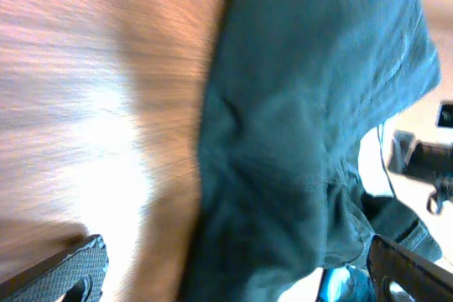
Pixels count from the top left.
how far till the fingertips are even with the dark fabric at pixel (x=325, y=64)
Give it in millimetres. About 70 mm.
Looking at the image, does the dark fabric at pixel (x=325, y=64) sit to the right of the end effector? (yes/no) Yes.
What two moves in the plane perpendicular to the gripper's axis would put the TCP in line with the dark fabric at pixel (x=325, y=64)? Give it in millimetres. 44 mm to the right; 52 mm up.
